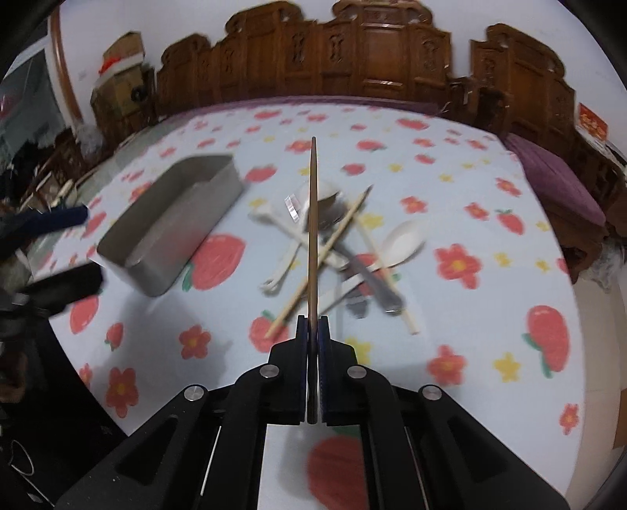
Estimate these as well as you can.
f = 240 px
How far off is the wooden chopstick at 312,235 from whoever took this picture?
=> 151 mm
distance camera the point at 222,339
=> 194 mm
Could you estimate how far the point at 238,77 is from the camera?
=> 1125 mm
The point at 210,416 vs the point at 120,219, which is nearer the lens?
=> the point at 210,416
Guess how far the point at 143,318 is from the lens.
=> 210 mm
